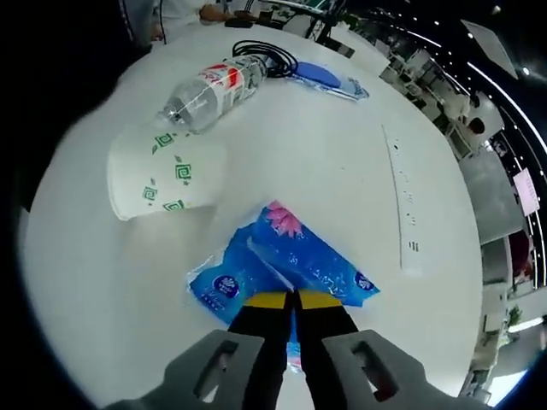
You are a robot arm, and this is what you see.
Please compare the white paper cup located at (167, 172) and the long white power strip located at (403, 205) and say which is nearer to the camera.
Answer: The white paper cup is nearer.
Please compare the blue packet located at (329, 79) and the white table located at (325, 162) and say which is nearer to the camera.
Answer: The white table is nearer.
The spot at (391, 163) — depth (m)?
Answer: Roughly 0.280 m from the viewpoint.
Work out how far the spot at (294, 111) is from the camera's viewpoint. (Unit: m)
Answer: Around 0.239 m.
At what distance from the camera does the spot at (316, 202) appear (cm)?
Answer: I'd say 19.1 cm.
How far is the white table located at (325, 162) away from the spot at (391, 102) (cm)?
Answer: approx 45.0 cm
